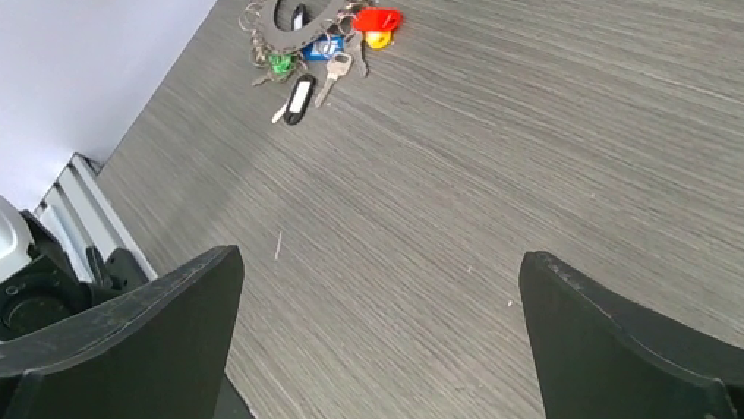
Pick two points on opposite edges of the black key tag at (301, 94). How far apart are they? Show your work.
Physical size ≈ 4.8 cm
Endpoints: (289, 125), (309, 75)
Apparent size = sqrt((309 - 289)^2 + (125 - 75)^2) = 54 px
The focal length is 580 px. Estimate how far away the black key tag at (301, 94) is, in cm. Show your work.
Depth = focal length * physical size / apparent size = 580 * 4.8 / 54 = 51.6 cm
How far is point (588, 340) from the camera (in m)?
0.098
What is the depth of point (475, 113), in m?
0.396
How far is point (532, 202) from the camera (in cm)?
34.7
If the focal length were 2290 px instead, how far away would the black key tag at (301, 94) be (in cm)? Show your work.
Depth = focal length * physical size / apparent size = 2290 * 4.8 / 54 = 203.6 cm
